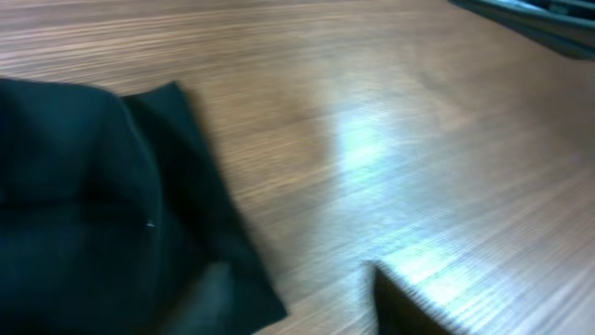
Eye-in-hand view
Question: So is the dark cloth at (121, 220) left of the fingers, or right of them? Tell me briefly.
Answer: Confirmed: left.

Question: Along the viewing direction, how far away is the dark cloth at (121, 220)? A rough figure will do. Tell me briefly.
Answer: 19 centimeters or so.

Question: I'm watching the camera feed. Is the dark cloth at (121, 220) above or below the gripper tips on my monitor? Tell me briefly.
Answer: In the picture, the dark cloth at (121, 220) is above the gripper tips.

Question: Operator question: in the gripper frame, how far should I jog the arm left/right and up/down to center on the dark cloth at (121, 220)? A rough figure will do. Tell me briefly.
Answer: Go 11 centimeters left and 4 centimeters down.

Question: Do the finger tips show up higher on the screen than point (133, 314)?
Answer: Yes.

